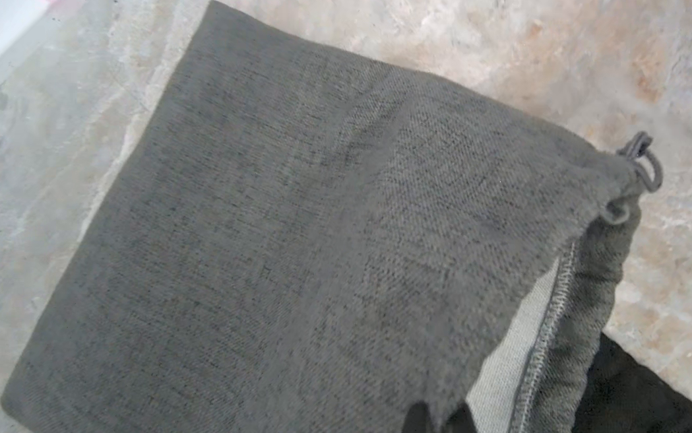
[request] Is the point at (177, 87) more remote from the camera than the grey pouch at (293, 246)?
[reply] Yep.
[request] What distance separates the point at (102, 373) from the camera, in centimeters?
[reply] 23.0 cm.
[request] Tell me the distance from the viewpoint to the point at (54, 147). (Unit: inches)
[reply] 11.2 in.
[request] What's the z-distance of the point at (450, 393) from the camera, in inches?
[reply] 3.6 in.
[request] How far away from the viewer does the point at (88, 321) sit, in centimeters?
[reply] 24.0 cm.
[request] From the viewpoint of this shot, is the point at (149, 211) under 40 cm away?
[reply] Yep.
